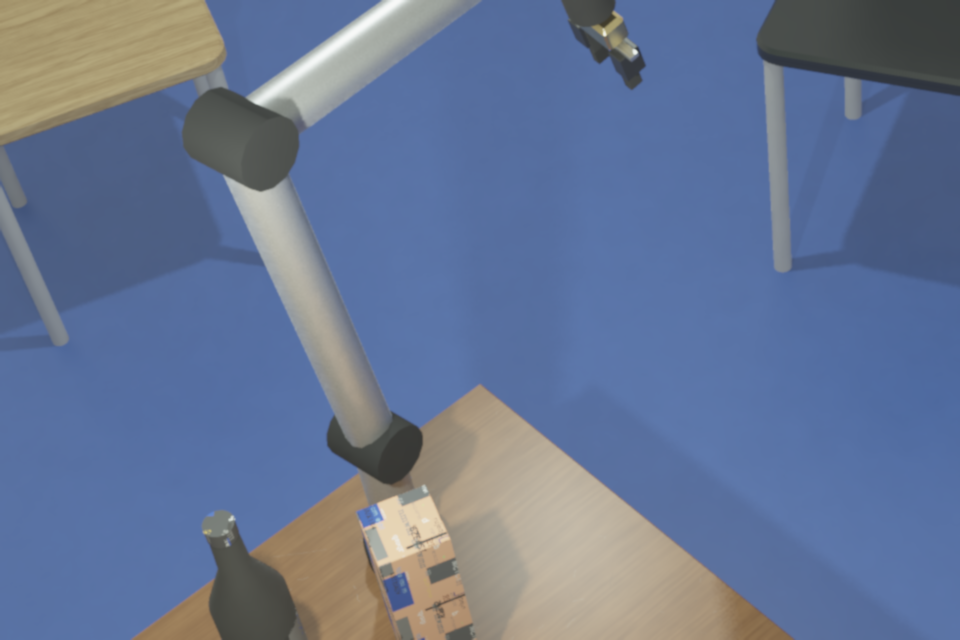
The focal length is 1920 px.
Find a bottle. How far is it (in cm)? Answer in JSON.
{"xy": [247, 589], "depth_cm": 175.1}
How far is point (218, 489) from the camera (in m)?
2.935
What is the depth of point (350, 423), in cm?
183.3
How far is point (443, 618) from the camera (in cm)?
183.4
